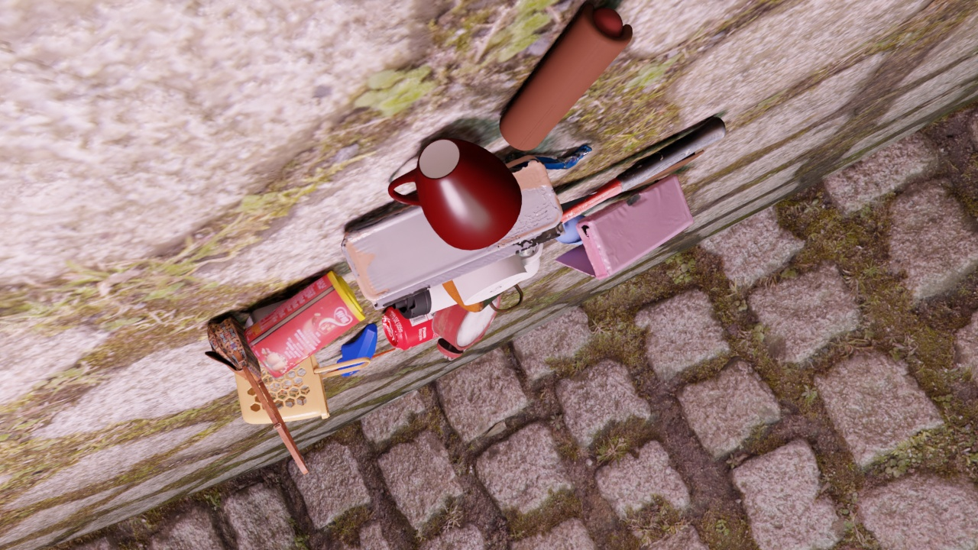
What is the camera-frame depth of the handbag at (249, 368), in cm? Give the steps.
Edge pixels: (230, 315), (302, 473)
Physical span across the view ≈ 19.3 cm
Span in the image = √((302 − 230)² + (473 − 315)²) = 174 px
Focal length ≈ 700 px
Depth = focal length × physical span / span in the image = 700 × 19.3 / 174 = 77.6 cm
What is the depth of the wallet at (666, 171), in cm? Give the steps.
Edge pixels: (639, 186), (702, 151)
Physical span across the view ≈ 10.7 cm
Span in the image = √((702 − 639)² + (186 − 151)²) = 72 px
Depth = focal length × physical span / span in the image = 700 × 10.7 / 72 = 104.0 cm
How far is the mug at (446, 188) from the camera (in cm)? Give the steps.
Edge pixels: (419, 155), (509, 231)
Physical span across the view ≈ 10.1 cm
Span in the image = √((509 − 419)² + (231 − 155)²) = 118 px
Depth = focal length × physical span / span in the image = 700 × 10.1 / 118 = 59.9 cm
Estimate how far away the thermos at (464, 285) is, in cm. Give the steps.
Edge pixels: (404, 315), (540, 262)
Physical span across the view ≈ 20.8 cm
Span in the image = √((540 − 404)² + (315 − 262)²) = 146 px
Depth = focal length × physical span / span in the image = 700 × 20.8 / 146 = 99.7 cm
